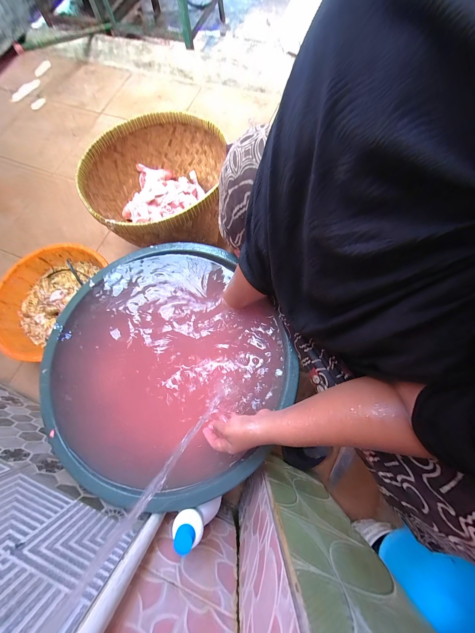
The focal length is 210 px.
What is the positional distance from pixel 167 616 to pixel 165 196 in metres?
0.95

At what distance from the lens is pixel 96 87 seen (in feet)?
4.00

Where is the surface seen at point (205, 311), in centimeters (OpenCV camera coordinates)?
(-7.4, -1.2, 49.6)

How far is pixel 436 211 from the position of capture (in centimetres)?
13.8

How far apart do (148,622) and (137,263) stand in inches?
22.97

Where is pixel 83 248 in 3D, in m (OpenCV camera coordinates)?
(-0.497, -0.219, 0.689)

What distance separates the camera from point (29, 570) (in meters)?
0.26

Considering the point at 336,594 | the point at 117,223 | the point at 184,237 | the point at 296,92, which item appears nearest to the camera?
the point at 296,92

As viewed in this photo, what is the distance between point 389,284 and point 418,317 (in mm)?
35

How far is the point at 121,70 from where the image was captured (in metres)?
1.11

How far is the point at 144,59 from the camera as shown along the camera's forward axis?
3.433 feet

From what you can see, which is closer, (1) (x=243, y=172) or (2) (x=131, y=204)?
(1) (x=243, y=172)

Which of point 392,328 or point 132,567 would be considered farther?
point 132,567

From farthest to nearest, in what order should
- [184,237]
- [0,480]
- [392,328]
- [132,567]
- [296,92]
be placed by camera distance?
[184,237], [0,480], [132,567], [392,328], [296,92]

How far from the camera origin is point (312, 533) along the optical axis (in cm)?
30.4

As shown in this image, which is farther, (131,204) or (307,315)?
(131,204)

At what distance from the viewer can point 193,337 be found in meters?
0.48

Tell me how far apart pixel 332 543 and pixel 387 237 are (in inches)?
15.93

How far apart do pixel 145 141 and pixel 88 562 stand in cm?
100.7

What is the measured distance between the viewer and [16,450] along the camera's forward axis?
0.44 metres

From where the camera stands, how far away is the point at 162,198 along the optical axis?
0.74m

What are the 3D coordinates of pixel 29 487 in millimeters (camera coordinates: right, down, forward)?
(-358, 296, 368)

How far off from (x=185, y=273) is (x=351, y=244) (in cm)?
41.0
